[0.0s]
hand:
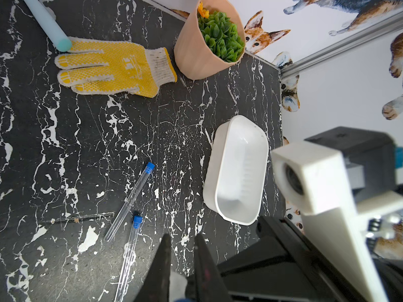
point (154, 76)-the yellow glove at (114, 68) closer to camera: yellow glove at (114, 68)
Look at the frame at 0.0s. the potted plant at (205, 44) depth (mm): 311
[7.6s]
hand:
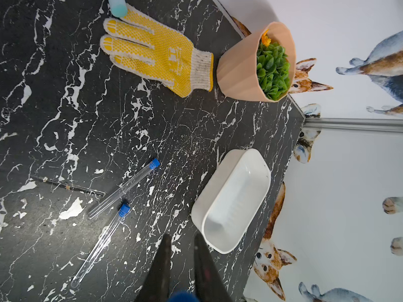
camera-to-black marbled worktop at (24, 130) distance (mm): 218
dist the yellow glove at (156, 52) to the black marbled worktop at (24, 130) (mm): 237
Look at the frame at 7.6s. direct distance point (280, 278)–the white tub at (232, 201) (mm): 384
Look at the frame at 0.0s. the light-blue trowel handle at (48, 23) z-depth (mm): 241
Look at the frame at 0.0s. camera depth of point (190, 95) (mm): 436
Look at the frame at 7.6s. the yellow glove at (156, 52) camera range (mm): 298
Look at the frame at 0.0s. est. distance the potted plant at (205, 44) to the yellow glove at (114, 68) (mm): 179
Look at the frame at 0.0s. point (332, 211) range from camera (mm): 89
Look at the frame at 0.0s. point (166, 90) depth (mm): 394
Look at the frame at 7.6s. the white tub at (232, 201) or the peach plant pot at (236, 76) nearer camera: peach plant pot
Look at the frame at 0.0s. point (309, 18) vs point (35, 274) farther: point (309, 18)
